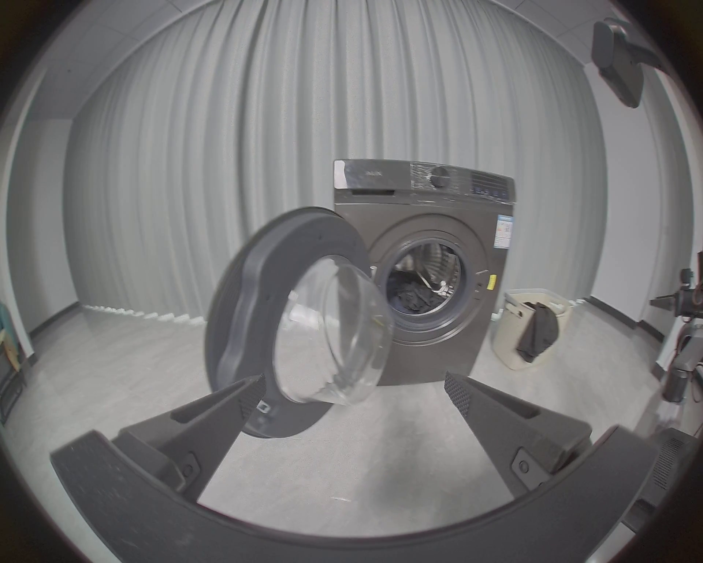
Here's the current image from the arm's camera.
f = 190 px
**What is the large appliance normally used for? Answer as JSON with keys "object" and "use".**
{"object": "washing machine", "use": "washing clothes"}

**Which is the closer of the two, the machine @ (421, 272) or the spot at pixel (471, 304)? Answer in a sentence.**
In this photo, of the machine @ (421, 272) and the spot at pixel (471, 304), the one closer to the camera is the spot at pixel (471, 304).

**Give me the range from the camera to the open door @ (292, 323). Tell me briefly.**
The depth of the open door @ (292, 323) is 249 millimetres.

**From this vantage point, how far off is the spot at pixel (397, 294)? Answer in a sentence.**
The camera sees the spot at pixel (397, 294) at a depth of 797 millimetres.

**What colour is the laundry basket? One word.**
Beige

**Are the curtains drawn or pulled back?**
Drawn closed

